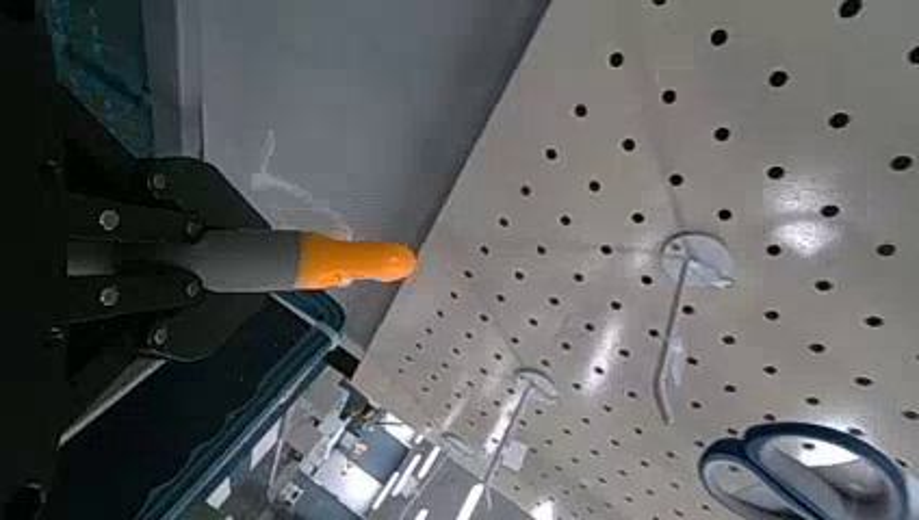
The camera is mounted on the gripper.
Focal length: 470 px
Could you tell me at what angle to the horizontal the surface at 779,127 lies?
0 degrees
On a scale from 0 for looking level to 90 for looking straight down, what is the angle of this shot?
42 degrees
